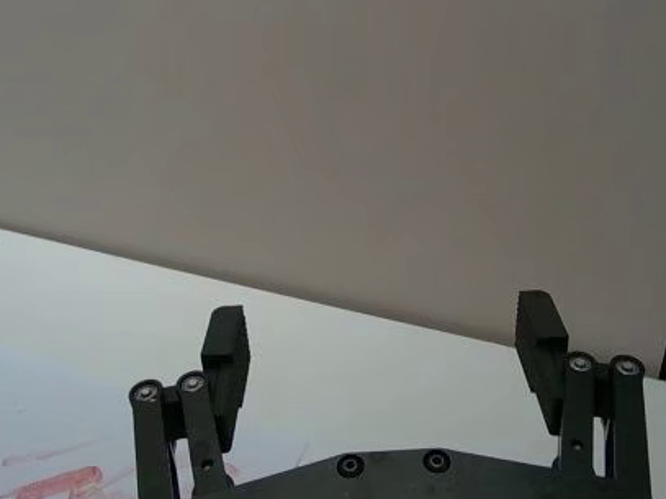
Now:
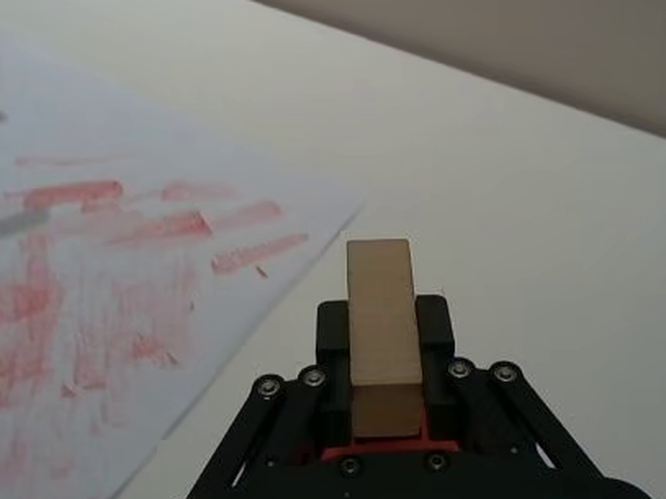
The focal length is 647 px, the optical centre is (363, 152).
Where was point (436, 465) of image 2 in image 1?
on the gripper
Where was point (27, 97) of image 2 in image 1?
[4, 396]
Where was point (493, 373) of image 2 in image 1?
on the gripper
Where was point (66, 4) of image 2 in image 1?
[26, 298]
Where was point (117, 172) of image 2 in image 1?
[94, 458]
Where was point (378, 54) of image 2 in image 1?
[301, 310]
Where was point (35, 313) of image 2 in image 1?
out of view
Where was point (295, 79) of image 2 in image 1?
hidden
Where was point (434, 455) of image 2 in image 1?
on the gripper
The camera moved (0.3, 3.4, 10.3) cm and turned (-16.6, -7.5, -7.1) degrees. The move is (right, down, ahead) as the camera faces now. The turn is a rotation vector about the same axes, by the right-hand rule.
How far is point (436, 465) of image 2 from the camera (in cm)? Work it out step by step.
Match in image 1: it moves with the camera, so can't triangulate
Depth by eye ~ 11.0 cm
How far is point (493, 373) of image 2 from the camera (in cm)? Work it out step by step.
Match in image 1: it moves with the camera, so can't triangulate
Depth by eye ~ 14.3 cm
